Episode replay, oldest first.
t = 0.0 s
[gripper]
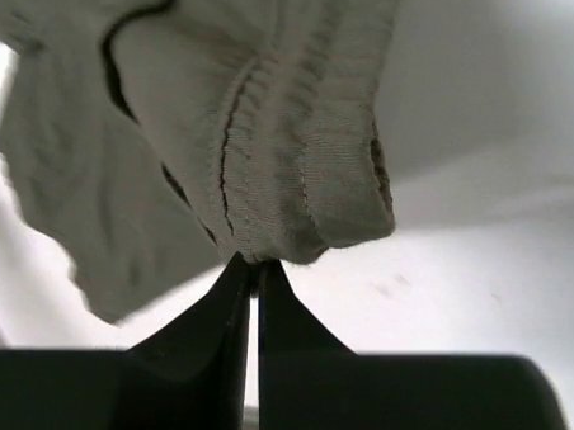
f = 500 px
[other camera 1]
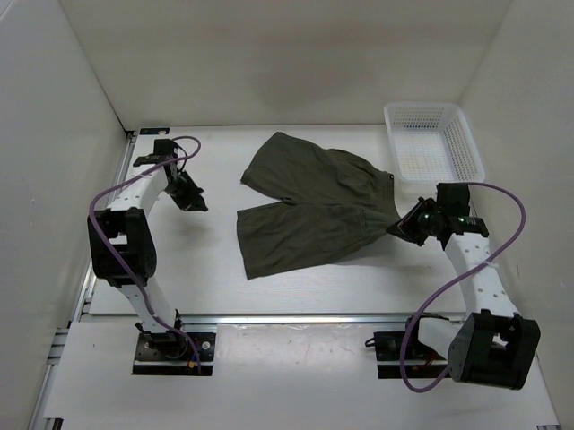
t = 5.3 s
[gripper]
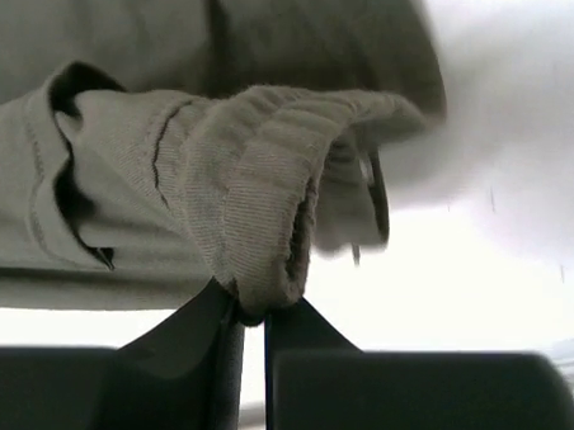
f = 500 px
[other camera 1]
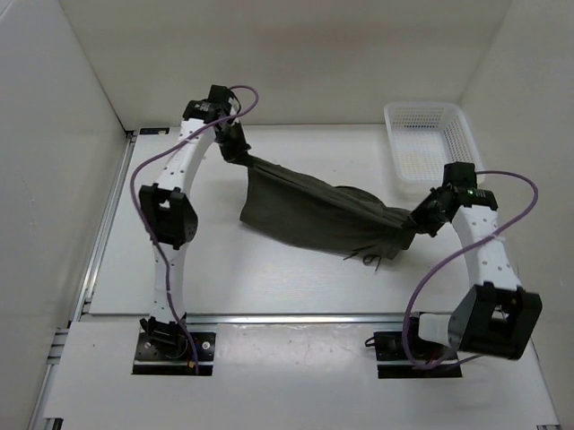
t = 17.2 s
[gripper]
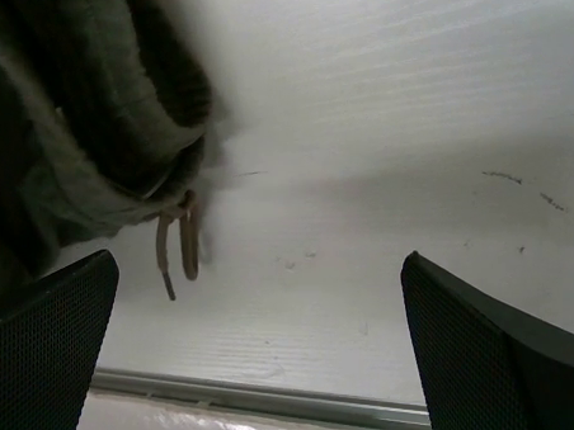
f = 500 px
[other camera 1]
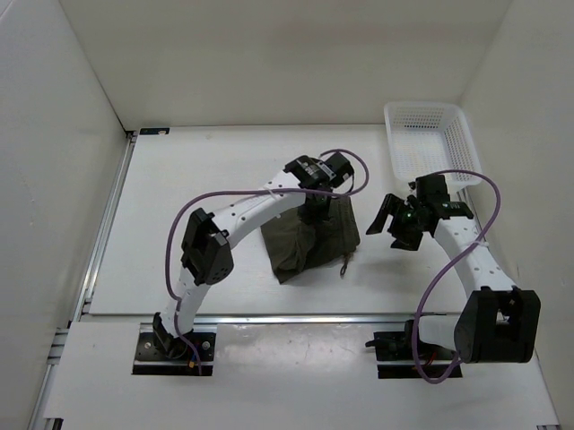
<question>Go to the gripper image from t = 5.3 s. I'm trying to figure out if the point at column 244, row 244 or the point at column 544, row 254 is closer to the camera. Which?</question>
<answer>point at column 244, row 244</answer>
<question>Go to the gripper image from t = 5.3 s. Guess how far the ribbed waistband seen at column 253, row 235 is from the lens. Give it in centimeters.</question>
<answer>11.2</answer>
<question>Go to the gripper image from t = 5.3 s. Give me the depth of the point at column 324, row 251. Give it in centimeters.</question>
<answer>31.5</answer>
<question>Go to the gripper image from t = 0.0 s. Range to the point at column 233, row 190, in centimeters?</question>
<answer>15.5</answer>
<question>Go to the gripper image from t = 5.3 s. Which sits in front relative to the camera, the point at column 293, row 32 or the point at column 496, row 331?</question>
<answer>point at column 293, row 32</answer>
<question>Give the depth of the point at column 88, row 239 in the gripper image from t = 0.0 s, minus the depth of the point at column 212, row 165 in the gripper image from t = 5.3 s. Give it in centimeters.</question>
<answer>31.5</answer>
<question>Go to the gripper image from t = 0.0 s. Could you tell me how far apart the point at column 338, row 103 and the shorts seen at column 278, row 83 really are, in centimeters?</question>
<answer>2.3</answer>
